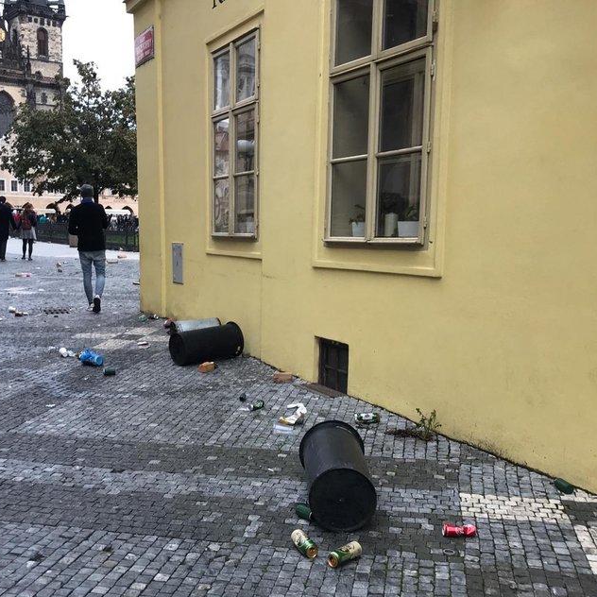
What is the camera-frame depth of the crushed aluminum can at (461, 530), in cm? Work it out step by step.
Opposite edges: (442, 530), (476, 531)
Physical size across the line of sight: about 17.0 cm
Size in the image = sqrt((476 - 442)^2 + (531 - 530)^2) = 34 px
Focal length: about 720 px
Depth = focal length * physical size / size in the image = 720 * 17.0 / 34 = 360.0 cm
